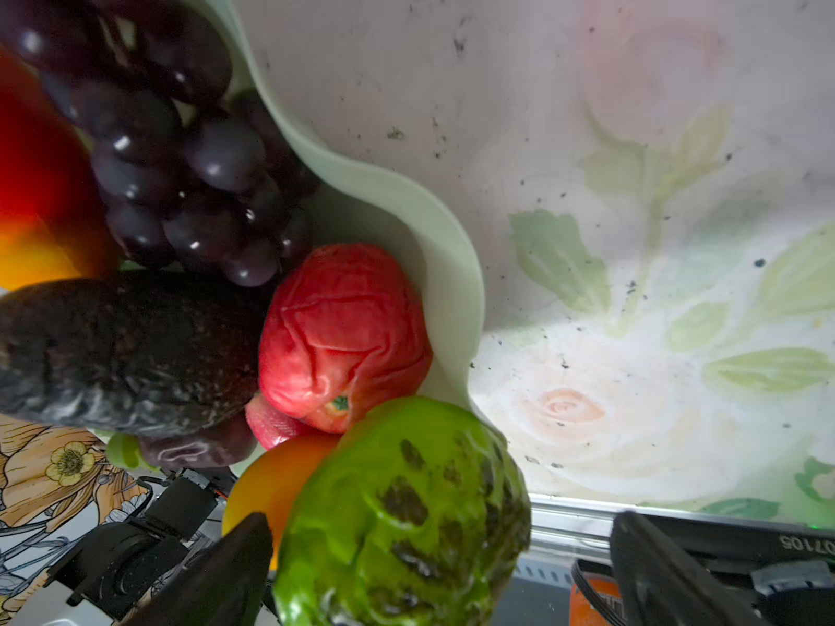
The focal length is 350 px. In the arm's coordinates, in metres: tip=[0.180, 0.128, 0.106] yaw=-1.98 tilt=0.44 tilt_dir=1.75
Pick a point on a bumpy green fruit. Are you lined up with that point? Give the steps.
Bumpy green fruit: at (407, 536)
Going straight down, the gripper lands at: (512, 317)
Offset right in the image ≈ -0.005 m
Offset up in the image ≈ 0.015 m (measured in the arm's xy plane; from this camera angle, the point appears below the landing spot)
Image right, in the arm's axes = (cos(yaw), sin(yaw)) = (cos(-1.98), sin(-1.98)) = (-0.398, -0.917)
Image up, in the arm's axes = (-sin(yaw), cos(yaw)) = (0.917, -0.398)
Move = offset right * image right + offset up * image up = -0.005 * (-0.398, -0.917) + 0.015 * (0.917, -0.398) = (0.016, -0.001) m
Target = tip + move = (0.180, 0.128) + (0.016, -0.001) = (0.196, 0.127) m
Length of the move = sqrt(0.016^2 + (-0.001)^2) = 0.016 m
Lined up (within 0.02 m)? 0.016 < 0.02, so yes
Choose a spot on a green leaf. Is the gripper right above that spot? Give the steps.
Green leaf: at (557, 259)
Going straight down, the gripper lands at: (512, 317)
Offset right in the image ≈ 0.013 m
Offset up in the image ≈ 0.031 m
Image right, in the arm's axes = (cos(yaw), sin(yaw)) = (cos(-1.98), sin(-1.98)) = (-0.398, -0.917)
Image up, in the arm's axes = (-sin(yaw), cos(yaw)) = (0.917, -0.398)
Move = offset right * image right + offset up * image up = 0.013 * (-0.398, -0.917) + 0.031 * (0.917, -0.398) = (0.023, -0.024) m
Target = tip + move = (0.180, 0.128) + (0.023, -0.024) = (0.203, 0.104) m
Length of the move = sqrt(0.023^2 + (-0.024)^2) = 0.033 m
Lined up (within 0.02 m)? 0.033 >= 0.02, so no
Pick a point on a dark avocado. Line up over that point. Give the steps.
Dark avocado: at (129, 353)
Going straight down, the gripper lands at: (512, 317)
Offset right in the image ≈ -0.093 m
Offset up in the image ≈ 0.031 m (measured in the arm's xy plane; from this camera angle, the point appears below the landing spot)
Image right, in the arm's axes = (cos(yaw), sin(yaw)) = (cos(-1.98), sin(-1.98)) = (-0.398, -0.917)
Image up, in the arm's axes = (-sin(yaw), cos(yaw)) = (0.917, -0.398)
Move = offset right * image right + offset up * image up = -0.093 * (-0.398, -0.917) + 0.031 * (0.917, -0.398) = (0.065, 0.073) m
Target = tip + move = (0.180, 0.128) + (0.065, 0.073) = (0.245, 0.201) m
Length of the move = sqrt(0.065^2 + 0.073^2) = 0.098 m
Lined up before the move (within 0.02 m)? 0.098 >= 0.02, so no
